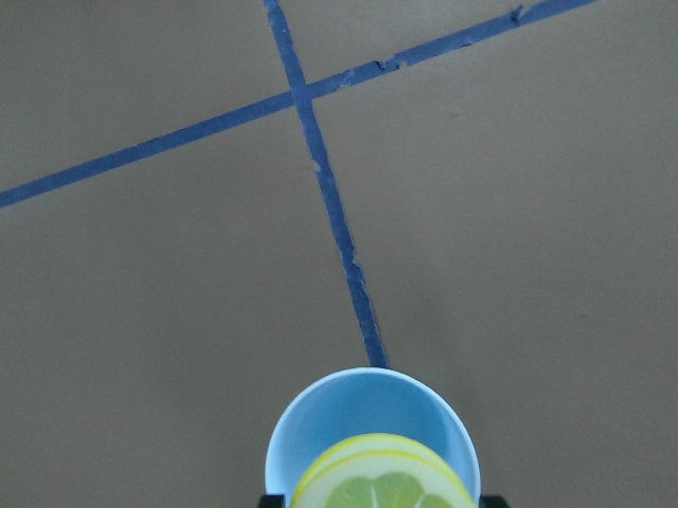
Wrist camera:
[request] The spot at <394, 441> and the spot at <246, 41>: which is further from the camera?
[reply] spot at <246, 41>
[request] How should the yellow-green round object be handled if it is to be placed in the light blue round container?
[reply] Keep a gentle, steady grip on it, line it up over the container's opening, and lower it slowly before letting go.
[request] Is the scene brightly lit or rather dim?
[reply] The scene is rather dim, with soft, muted light on the grey surface.
[request] Straight-line distance, the spot at <606, 96> to the spot @ <384, 485> (metres)? Number only.
[reply] 0.237
[request] i need the depth for the spot at <27, 130>
Report lengths in metres. Number only.
[reply] 0.311
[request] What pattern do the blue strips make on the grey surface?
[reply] The blue strips cross each other to form a cross shape.
[request] I'd like to know which is nearer the camera: the spot @ <384, 485> or the spot at <606, 96>.
[reply] spot @ <384, 485>
